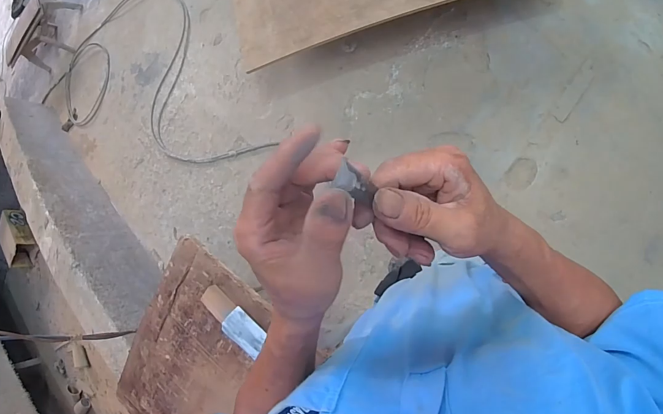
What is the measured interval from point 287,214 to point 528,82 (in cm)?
129.7

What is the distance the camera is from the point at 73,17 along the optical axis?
203.9 centimetres

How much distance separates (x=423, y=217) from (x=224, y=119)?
1.546 m

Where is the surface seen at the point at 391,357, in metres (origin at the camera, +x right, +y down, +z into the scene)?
(0.049, 0.121, 0.284)

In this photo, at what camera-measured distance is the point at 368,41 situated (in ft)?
4.551

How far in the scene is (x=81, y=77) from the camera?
6.581ft

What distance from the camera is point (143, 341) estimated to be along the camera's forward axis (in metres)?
0.954

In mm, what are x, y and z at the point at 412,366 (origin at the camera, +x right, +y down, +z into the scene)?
(62, 122, 265)

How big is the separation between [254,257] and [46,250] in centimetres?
174.6

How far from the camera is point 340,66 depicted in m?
1.434

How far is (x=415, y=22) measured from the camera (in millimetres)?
1316

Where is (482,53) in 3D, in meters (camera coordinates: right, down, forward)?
(0.567, -0.561, 1.240)

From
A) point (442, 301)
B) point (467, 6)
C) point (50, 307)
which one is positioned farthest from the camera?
point (50, 307)

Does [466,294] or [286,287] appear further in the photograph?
[466,294]

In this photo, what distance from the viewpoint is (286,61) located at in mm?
1494

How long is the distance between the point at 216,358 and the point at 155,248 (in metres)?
1.104

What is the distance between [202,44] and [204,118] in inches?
15.29

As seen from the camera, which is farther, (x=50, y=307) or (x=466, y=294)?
(x=50, y=307)

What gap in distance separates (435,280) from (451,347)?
15.7 centimetres

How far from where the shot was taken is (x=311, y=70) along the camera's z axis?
145.9 centimetres

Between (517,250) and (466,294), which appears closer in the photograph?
(517,250)

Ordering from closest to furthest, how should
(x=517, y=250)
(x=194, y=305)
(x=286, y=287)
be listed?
(x=286, y=287)
(x=517, y=250)
(x=194, y=305)

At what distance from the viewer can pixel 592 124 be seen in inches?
42.60
